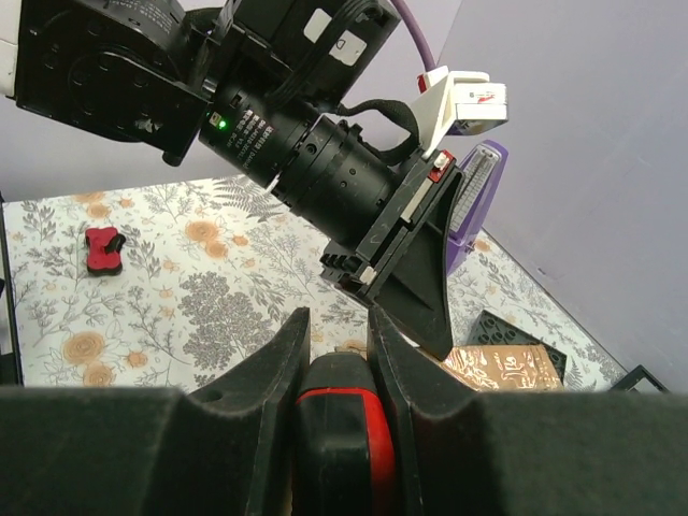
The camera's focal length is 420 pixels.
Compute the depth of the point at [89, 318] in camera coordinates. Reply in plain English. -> The point at [89, 318] is at a depth of 18.4 inches.
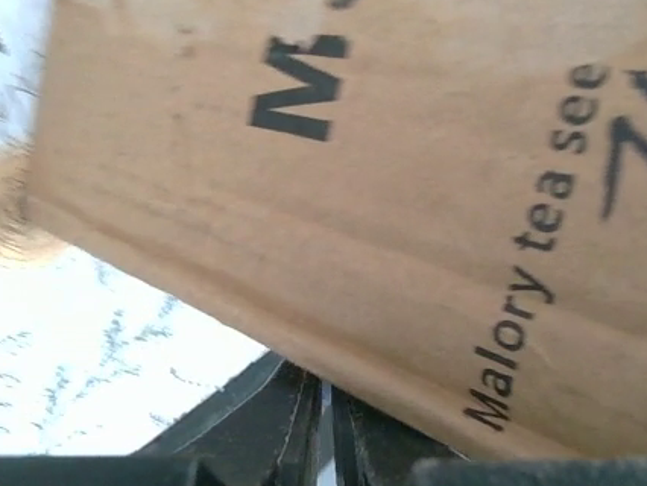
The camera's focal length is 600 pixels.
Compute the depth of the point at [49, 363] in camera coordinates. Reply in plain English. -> The point at [49, 363] is at a depth of 7.8 inches.
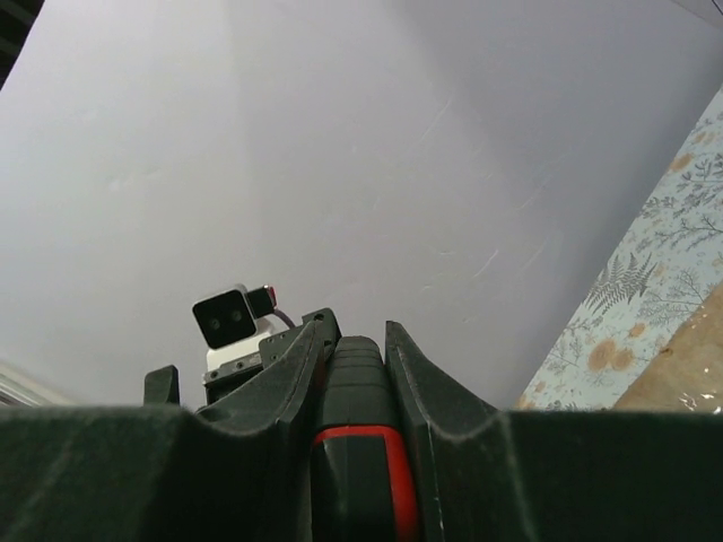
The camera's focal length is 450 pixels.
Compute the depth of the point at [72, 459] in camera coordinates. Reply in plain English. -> The point at [72, 459] is at a depth of 1.2 inches.
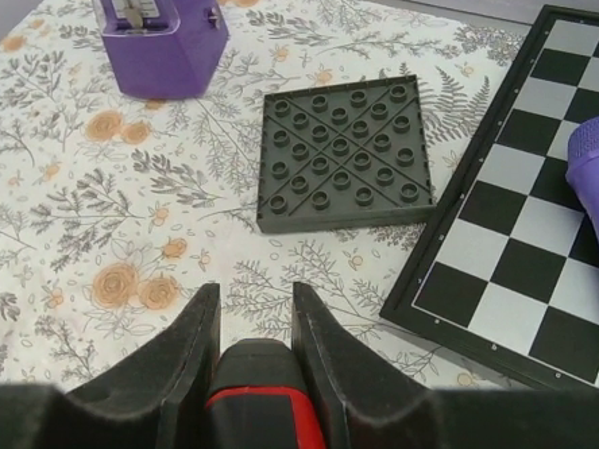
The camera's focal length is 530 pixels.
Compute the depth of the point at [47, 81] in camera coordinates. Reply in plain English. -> The point at [47, 81] is at a depth of 22.3 inches.
